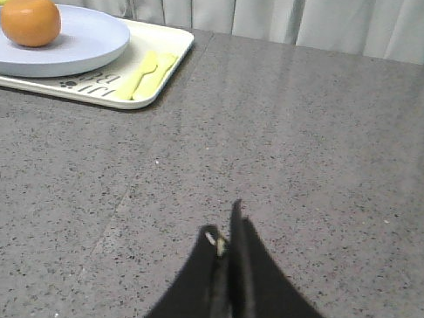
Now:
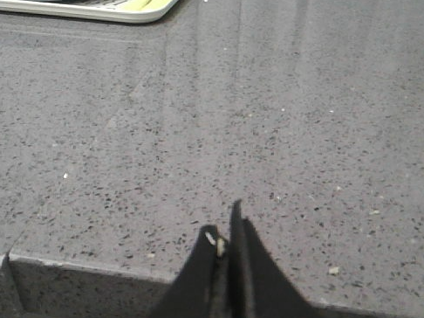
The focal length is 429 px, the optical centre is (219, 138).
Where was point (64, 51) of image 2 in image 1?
[58, 145]
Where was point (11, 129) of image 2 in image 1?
[8, 253]
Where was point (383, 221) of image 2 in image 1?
out of view
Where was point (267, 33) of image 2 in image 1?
[248, 127]
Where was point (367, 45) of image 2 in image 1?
[338, 149]
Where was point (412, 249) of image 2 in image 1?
out of view
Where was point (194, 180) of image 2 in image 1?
out of view
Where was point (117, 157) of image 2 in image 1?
[104, 293]
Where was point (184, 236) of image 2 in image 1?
out of view
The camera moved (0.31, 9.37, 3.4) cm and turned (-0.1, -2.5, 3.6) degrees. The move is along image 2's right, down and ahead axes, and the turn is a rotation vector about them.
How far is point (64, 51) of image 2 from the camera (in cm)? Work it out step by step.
Same point in image 1: (58, 145)
Lens distortion: small
Without the rotation = (58, 145) rotated by (0.1, 2.5, -3.6) degrees = (80, 154)
Parallax in y = 154 - 51 = 103 px
Pixels from centre = 154 - 138 = 16 px
Depth = (focal length * move down - pixels from centre * move ahead) / parallax = (429 * 9.37 - 16 * 3.4) / 103 = (4019.73 - 54.4) / 103 = 3965.33 / 103 = 38.5 cm
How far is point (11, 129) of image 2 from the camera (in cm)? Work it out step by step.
Same point in image 1: (8, 253)
Lens distortion: small
Without the rotation = (8, 253) rotated by (0.1, 2.5, -3.6) degrees = (38, 262)
Parallax in y = 262 - 129 = 133 px
Pixels from centre = 262 - 138 = 124 px
Depth = (focal length * move down - pixels from centre * move ahead) / parallax = (429 * 9.37 - 124 * 3.4) / 133 = (4019.73 - 421.6) / 133 = 3598.13 / 133 = 27.1 cm
